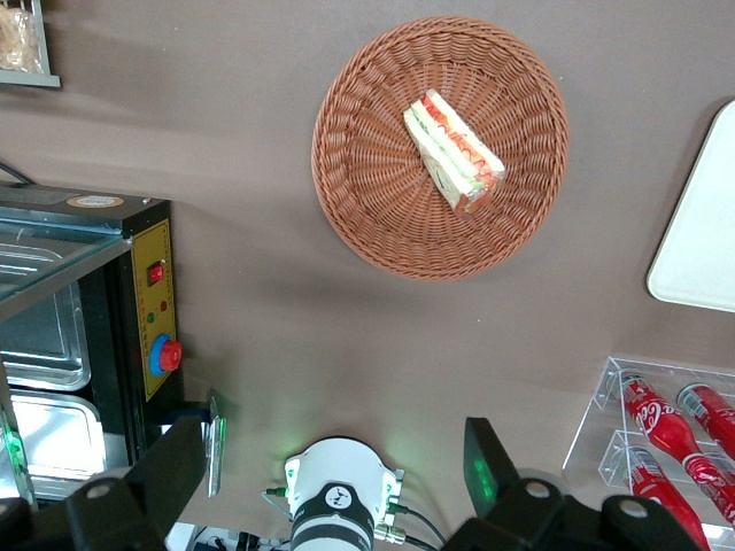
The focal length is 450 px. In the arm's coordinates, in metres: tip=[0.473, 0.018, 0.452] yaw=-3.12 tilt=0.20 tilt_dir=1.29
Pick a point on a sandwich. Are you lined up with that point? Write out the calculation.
Sandwich: at (454, 156)
Spot straight below the gripper: (379, 204)
Error right in the image ≈ 0.081 m
Error up in the image ≈ 0.067 m
Image right, in the arm's axes = (cos(yaw), sin(yaw)) = (cos(-3.12), sin(-3.12)) = (-1.000, -0.022)
Image up, in the arm's axes = (-sin(yaw), cos(yaw)) = (0.022, -1.000)
Move = error right × image right + error up × image up = 0.081 × (-1.000, -0.022) + 0.067 × (0.022, -1.000) = (-0.080, -0.069) m
Goal = tip + move = (0.473, 0.018) + (-0.080, -0.069) = (0.393, -0.051) m
Distance to move = √((-0.080)² + (-0.069)²) = 0.106 m
Lined up (within 0.02 m)? 0.106 ≥ 0.02, so no
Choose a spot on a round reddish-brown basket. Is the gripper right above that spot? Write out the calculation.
Round reddish-brown basket: at (369, 196)
Spot straight below the gripper: (379, 204)
Error right in the image ≈ -0.013 m
Error up in the image ≈ 0.010 m
Image right, in the arm's axes = (cos(yaw), sin(yaw)) = (cos(-3.12), sin(-3.12)) = (-1.000, -0.022)
Image up, in the arm's axes = (-sin(yaw), cos(yaw)) = (0.022, -1.000)
Move = error right × image right + error up × image up = -0.013 × (-1.000, -0.022) + 0.010 × (0.022, -1.000) = (0.013, -0.010) m
Goal = tip + move = (0.473, 0.018) + (0.013, -0.010) = (0.486, 0.008) m
Distance to move = √(0.013² + (-0.010)²) = 0.016 m
Lined up (within 0.02 m)? 0.016 < 0.02, so yes
